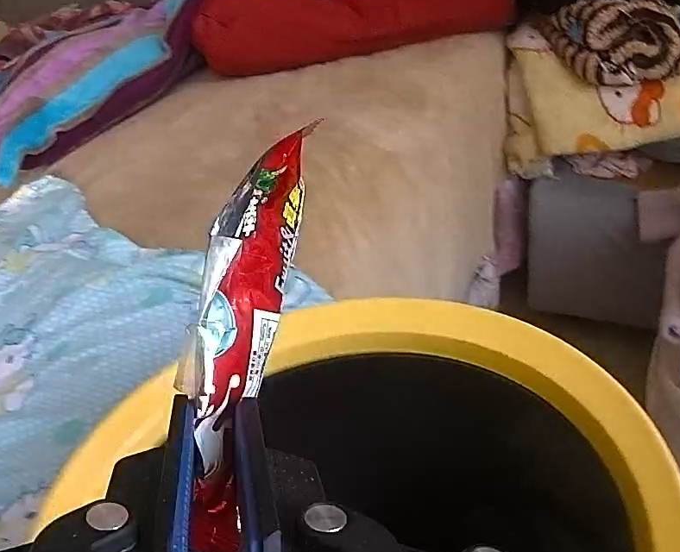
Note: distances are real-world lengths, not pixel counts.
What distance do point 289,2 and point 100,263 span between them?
531 millimetres

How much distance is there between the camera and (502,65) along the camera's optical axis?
0.74m

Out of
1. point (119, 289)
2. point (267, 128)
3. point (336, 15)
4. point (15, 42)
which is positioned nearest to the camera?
point (119, 289)

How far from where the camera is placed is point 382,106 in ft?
1.90

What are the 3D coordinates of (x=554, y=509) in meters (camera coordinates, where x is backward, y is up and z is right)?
(-0.229, -0.111, 0.112)

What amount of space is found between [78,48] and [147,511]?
35.76 inches

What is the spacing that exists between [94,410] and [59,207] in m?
0.36

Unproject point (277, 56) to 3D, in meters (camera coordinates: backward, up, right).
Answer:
(-0.755, 0.334, -0.083)

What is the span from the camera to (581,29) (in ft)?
1.96

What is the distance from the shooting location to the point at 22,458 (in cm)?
27.1

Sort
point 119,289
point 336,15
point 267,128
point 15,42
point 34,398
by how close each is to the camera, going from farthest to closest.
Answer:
point 15,42
point 336,15
point 267,128
point 119,289
point 34,398

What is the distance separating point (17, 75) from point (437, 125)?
27.57 inches

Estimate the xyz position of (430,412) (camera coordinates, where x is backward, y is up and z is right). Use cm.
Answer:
(-27.3, -7.1, 5.0)

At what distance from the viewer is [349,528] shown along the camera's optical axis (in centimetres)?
8.0

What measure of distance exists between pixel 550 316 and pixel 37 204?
78.5 centimetres

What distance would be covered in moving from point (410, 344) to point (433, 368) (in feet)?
0.06

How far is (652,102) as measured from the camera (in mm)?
594

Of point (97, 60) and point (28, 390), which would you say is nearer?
point (28, 390)

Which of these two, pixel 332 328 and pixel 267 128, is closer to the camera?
pixel 332 328

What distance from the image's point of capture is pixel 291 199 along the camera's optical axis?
13.5 centimetres

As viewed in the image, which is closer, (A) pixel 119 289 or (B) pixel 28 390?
(B) pixel 28 390

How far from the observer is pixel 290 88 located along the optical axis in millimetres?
702

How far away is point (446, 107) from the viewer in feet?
2.02
